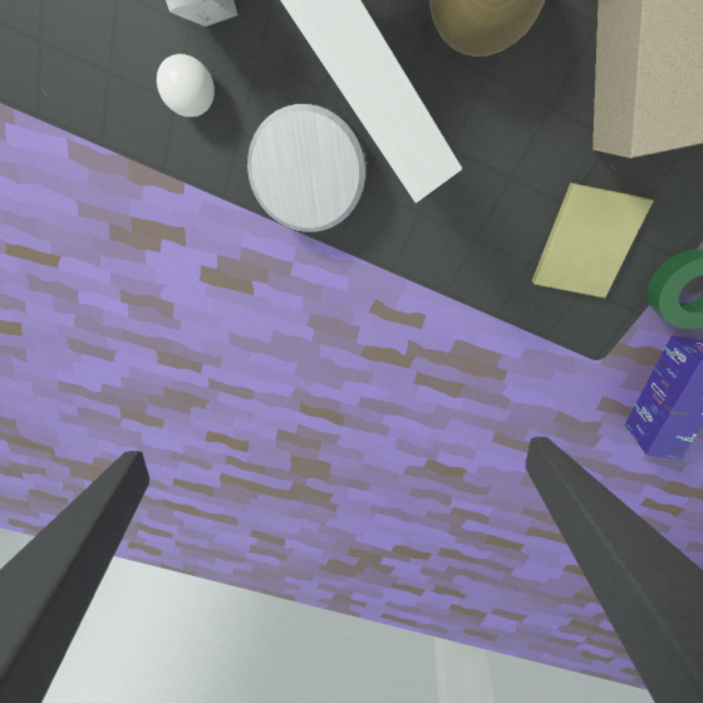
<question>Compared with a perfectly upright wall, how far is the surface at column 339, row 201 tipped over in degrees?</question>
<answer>90</answer>
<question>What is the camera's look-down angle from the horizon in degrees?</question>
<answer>60</answer>
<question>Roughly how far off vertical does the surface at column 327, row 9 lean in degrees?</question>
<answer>90</answer>
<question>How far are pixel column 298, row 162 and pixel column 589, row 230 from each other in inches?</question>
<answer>8.8</answer>
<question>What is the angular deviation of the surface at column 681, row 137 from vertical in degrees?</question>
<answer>90</answer>
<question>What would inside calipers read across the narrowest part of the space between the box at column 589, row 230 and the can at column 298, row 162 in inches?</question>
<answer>6.0</answer>
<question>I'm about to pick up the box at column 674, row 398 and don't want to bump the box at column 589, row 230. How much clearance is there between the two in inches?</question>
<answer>3.0</answer>
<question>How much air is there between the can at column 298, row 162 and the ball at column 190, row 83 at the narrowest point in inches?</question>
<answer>1.5</answer>
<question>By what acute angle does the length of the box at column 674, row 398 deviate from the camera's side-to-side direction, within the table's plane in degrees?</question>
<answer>84</answer>
